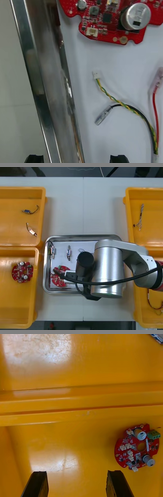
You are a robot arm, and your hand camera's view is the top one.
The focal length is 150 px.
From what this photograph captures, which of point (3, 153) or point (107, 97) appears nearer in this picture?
point (107, 97)

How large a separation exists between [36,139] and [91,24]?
0.130 m

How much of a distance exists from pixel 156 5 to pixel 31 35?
92 millimetres

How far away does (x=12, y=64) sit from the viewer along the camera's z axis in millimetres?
139

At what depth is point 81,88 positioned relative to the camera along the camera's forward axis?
0.447 feet

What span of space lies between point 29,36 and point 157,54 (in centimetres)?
9.9

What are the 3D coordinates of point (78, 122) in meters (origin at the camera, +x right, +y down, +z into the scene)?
(-0.003, 0.042, 0.146)

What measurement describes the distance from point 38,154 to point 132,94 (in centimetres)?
12.4

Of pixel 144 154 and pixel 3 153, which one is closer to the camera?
pixel 144 154

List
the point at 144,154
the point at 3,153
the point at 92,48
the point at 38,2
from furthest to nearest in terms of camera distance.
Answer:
1. the point at 3,153
2. the point at 144,154
3. the point at 92,48
4. the point at 38,2

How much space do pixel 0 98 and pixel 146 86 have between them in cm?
14.3

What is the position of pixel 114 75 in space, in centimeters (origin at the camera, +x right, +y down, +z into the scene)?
(2.8, -0.5, 12.9)

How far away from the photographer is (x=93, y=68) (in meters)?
0.130

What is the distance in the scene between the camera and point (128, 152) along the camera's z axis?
14.7 centimetres

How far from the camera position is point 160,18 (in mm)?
112

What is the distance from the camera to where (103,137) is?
147mm

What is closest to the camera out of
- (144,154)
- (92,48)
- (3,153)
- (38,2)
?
(38,2)

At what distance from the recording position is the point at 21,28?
0.321 feet

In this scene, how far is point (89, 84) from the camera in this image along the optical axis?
0.439ft

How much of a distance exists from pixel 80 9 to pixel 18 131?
0.455ft

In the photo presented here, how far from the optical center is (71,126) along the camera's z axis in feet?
0.460

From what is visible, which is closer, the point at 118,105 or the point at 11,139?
the point at 118,105

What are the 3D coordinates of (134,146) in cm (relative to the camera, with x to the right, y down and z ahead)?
(5.3, 6.5, 14.5)
